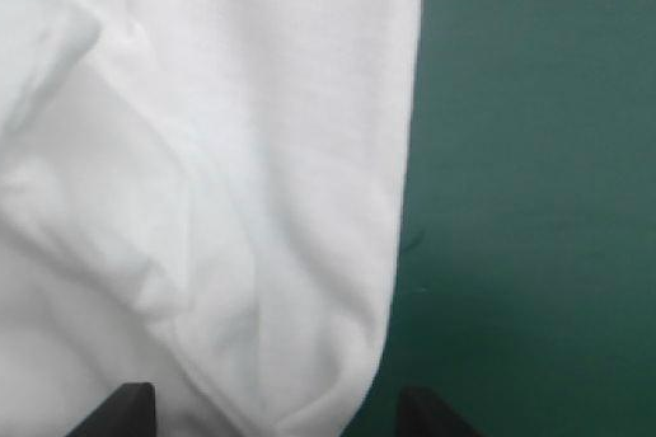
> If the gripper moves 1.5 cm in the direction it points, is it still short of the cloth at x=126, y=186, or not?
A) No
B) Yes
B) Yes
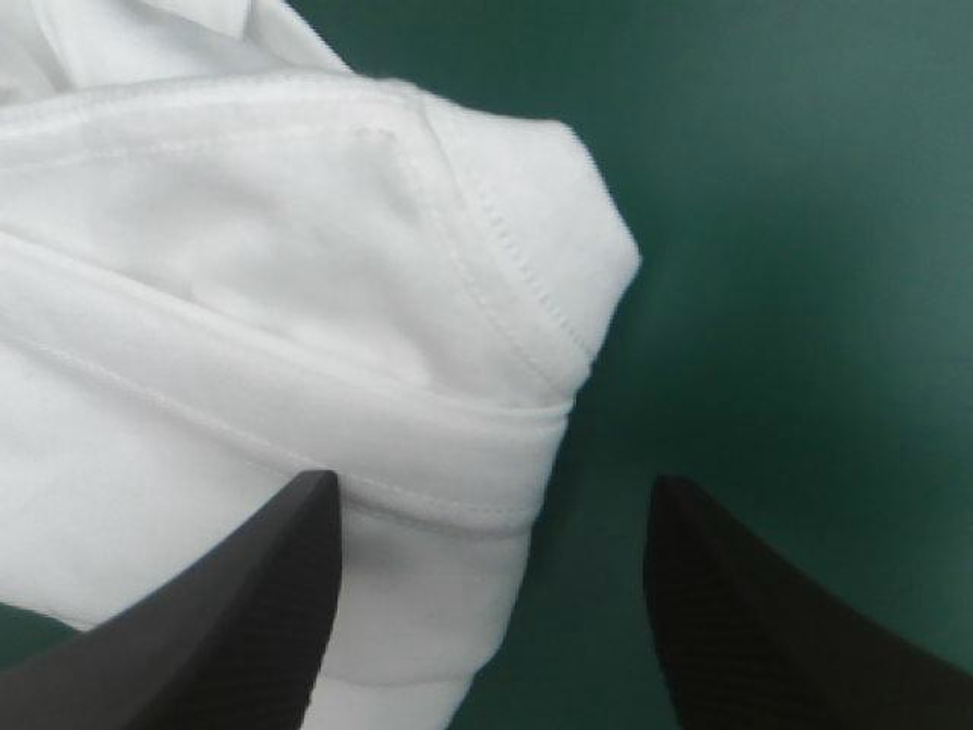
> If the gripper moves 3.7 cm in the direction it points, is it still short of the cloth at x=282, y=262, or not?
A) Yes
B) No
B) No
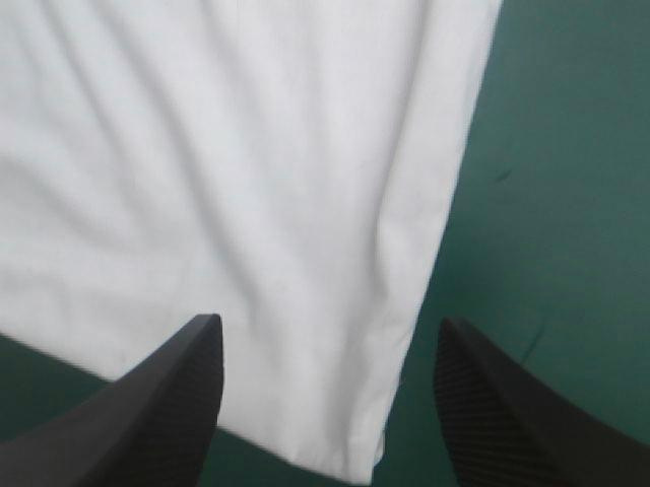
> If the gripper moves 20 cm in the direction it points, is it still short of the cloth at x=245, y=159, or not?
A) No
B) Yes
A) No
